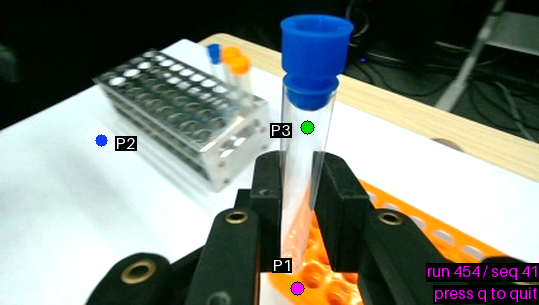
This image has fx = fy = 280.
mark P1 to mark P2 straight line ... 35.9 cm
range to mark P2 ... 41.0 cm
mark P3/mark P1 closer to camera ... Mark P3
